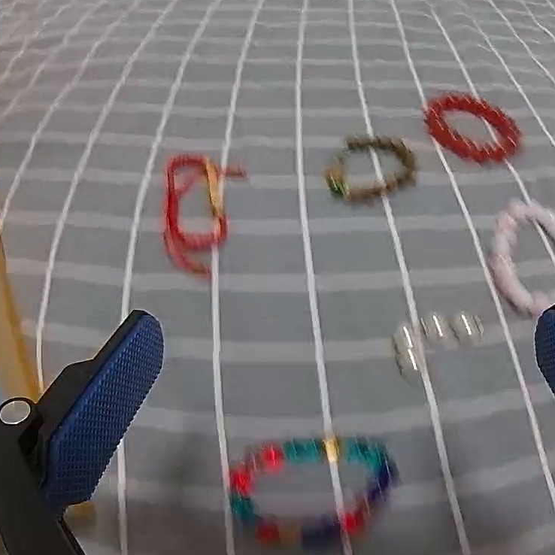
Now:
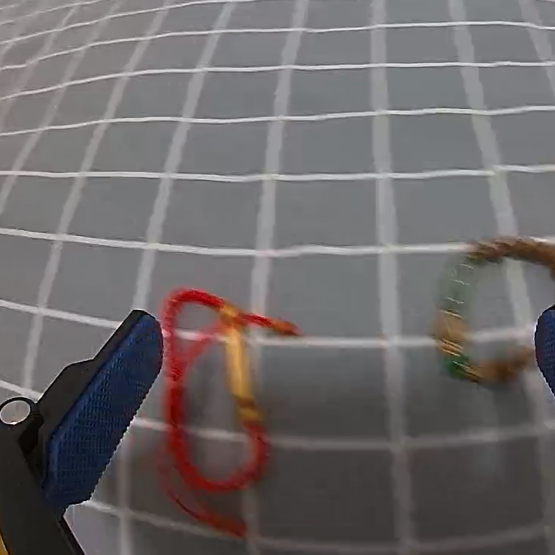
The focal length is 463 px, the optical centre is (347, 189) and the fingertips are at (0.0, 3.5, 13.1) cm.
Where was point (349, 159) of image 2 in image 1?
[279, 105]
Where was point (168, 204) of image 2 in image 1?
[167, 124]
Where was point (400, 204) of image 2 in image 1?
[309, 125]
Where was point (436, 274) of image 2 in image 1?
[327, 154]
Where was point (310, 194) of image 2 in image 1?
[255, 120]
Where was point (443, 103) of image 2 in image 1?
[338, 81]
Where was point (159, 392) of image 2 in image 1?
[161, 205]
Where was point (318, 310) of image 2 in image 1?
[258, 167]
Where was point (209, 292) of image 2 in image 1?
[195, 157]
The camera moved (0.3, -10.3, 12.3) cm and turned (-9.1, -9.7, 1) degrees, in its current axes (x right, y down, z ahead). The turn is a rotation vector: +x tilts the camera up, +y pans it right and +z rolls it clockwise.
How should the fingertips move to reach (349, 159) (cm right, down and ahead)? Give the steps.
Same point in image 1: (279, 105)
Lens distortion: small
With the camera's turn undone = (279, 105) rotated by (9.1, 9.7, -1) degrees = (355, 28)
Disparity in y = 28 - 159 = -131 px
Pixels from centre = 28 - 189 = -161 px
Depth = (focal length * move down - pixels from centre * move ahead) / disparity = (463 * (-10.3) - (-161) * 12.3) / (-131) = (-4768.9 - (-1980.3)) / (-131) = -2788.6 / (-131) = 21.3 cm
Right of the camera = (x - centre x) * depth / focal length = (349 - 347) * 21.3 / 463 = 0.1 cm
Down from the camera = (y - centre y) * depth / focal length = (159 - 189) * 21.3 / 463 = -1.4 cm
From the fingertips = (right, down, depth) - fingertips = (0.1, -1.4, 21.3) - (0.0, 3.5, 13.1) = (0.1, -4.9, 8.2) cm
Between the fingers? no
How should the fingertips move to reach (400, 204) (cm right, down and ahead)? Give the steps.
Same point in image 1: (309, 125)
Lens distortion: small
With the camera's turn undone = (309, 125) rotated by (9.1, 9.7, -1) degrees = (386, 48)
Disparity in y = 48 - 204 = -156 px
Pixels from centre = 48 - 189 = -141 px
Depth = (focal length * move down - pixels from centre * move ahead) / disparity = (463 * (-10.3) - (-141) * 12.3) / (-156) = (-4768.9 - (-1734.3)) / (-156) = -3034.6 / (-156) = 19.5 cm
Right of the camera = (x - centre x) * depth / focal length = (400 - 347) * 19.5 / 463 = 2.2 cm
Down from the camera = (y - centre y) * depth / focal length = (204 - 189) * 19.5 / 463 = 0.6 cm
From the fingertips = (right, down, depth) - fingertips = (2.2, 0.6, 19.5) - (0.0, 3.5, 13.1) = (2.2, -2.9, 6.4) cm
Between the fingers? no
